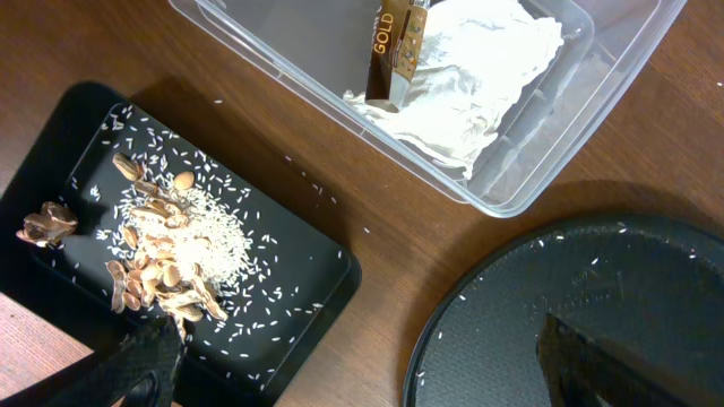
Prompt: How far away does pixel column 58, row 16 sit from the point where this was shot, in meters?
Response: approximately 0.315 meters

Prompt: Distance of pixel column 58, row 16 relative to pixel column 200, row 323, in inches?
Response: approximately 11.7 inches

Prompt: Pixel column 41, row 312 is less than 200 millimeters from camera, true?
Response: nope

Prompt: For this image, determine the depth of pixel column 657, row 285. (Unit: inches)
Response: approximately 13.1 inches

